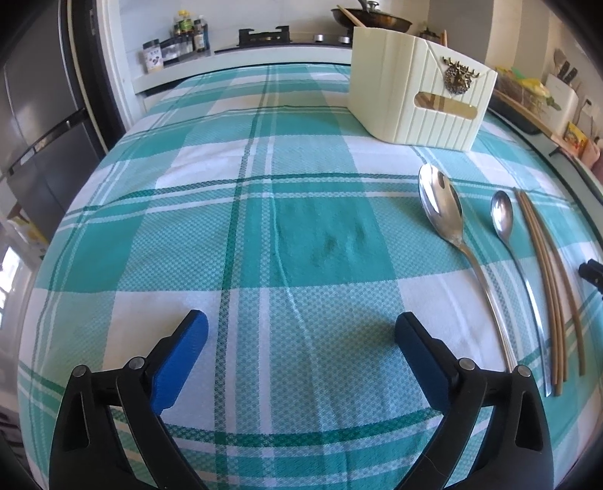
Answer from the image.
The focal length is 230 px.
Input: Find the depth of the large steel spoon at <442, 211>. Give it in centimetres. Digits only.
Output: 14.6
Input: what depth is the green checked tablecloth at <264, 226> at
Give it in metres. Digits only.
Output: 0.150
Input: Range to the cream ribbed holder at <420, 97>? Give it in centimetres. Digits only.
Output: 17.9
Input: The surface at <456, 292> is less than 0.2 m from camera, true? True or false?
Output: True
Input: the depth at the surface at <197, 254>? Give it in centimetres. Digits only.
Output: 13.6
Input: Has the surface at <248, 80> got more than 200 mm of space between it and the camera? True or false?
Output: True
